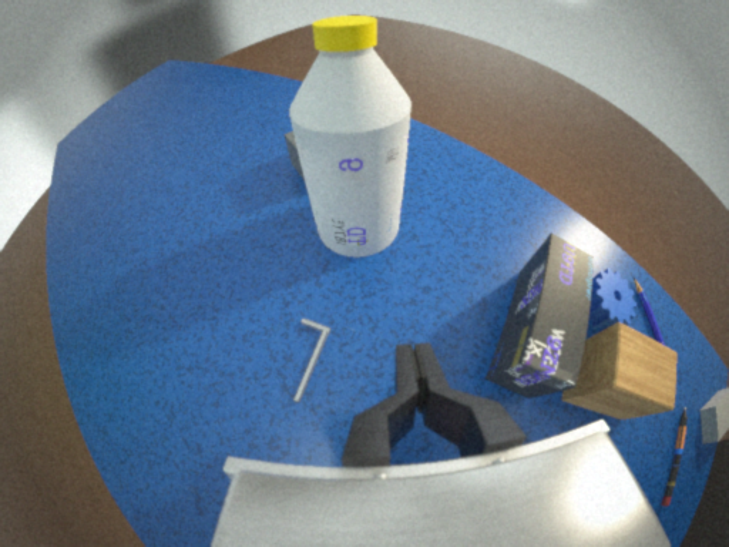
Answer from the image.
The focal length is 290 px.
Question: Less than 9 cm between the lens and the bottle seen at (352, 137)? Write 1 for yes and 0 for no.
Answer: 0

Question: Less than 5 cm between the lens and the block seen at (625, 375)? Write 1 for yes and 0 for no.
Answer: 0

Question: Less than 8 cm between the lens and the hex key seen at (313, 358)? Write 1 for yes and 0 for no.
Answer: 0

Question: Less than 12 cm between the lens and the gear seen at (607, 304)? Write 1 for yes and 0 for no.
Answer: 0

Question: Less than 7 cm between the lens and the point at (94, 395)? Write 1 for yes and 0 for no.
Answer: 0

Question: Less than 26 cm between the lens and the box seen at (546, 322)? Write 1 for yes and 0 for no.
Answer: 1

